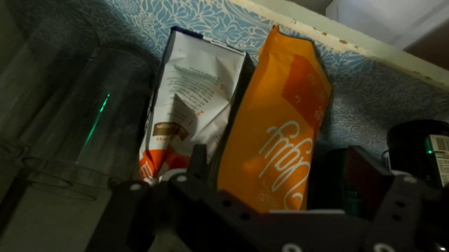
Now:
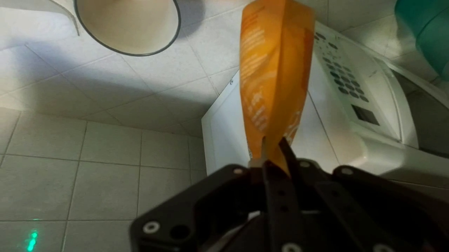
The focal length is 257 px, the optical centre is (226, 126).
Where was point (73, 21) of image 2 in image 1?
out of view
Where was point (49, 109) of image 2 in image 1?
out of view
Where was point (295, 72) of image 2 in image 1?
moved
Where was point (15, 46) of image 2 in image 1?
out of view
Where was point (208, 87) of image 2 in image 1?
out of view
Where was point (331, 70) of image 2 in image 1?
out of view
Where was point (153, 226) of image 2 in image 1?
on the gripper
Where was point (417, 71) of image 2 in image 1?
out of view
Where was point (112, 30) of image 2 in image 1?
out of view
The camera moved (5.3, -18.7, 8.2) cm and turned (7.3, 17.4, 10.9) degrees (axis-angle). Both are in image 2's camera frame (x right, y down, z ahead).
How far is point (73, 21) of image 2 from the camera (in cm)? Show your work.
Same point in image 1: out of view, so can't triangulate
Estimated depth ~ 34.5 cm
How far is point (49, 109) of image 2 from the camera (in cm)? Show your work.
Same point in image 1: out of view, so can't triangulate
Estimated depth ~ 48.7 cm
